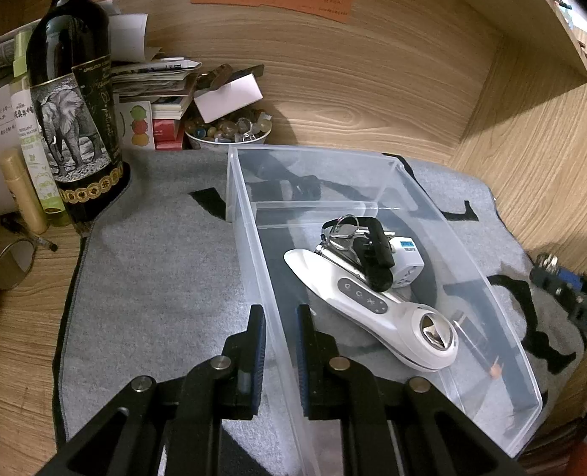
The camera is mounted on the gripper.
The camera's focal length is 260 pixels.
Give a pixel on the grey mat, and its distance along the optical axis in centimeters.
Answer: <164, 271>, 18.3 cm
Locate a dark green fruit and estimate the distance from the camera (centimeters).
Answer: I don't see any dark green fruit in this image.
Relative to the white plug adapter at <407, 262>, how far back does the spot at <459, 136> sit?
Answer: Approx. 24.7 cm.
